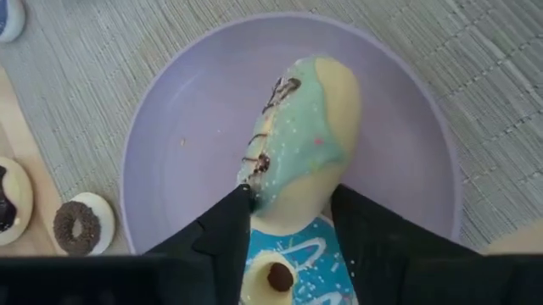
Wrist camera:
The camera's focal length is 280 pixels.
In the camera image, which side of the donut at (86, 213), right or left, is the one nearer the gripper?
right
If the image gets a direction arrow showing which way the donut must move to reach the gripper, does it point right or left?
right
